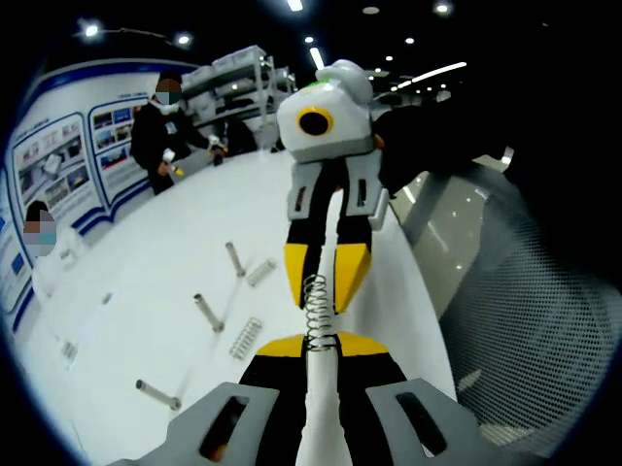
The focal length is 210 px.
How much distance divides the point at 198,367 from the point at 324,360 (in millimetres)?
142

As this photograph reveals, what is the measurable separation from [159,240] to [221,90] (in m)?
4.05

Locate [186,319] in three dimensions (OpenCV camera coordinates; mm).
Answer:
(-179, 113, 229)

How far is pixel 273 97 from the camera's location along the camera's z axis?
2345 mm

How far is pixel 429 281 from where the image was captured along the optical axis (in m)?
0.27

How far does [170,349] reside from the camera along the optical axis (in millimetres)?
187

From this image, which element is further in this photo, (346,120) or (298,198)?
(298,198)

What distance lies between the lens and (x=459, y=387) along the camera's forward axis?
0.13m

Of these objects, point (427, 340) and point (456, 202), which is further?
point (456, 202)

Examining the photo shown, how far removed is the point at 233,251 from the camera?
0.28 m

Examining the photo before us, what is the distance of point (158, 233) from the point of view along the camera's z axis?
0.48 meters

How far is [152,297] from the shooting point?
0.27 metres

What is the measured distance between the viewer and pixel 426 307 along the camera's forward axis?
212mm

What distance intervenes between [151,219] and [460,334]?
92.6 centimetres

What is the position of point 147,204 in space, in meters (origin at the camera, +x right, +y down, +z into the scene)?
(-0.920, -0.185, 0.840)

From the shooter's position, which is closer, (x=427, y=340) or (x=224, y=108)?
(x=427, y=340)

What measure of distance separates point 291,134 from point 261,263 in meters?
0.22

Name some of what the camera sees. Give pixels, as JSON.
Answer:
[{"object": "spring", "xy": [316, 309]}]
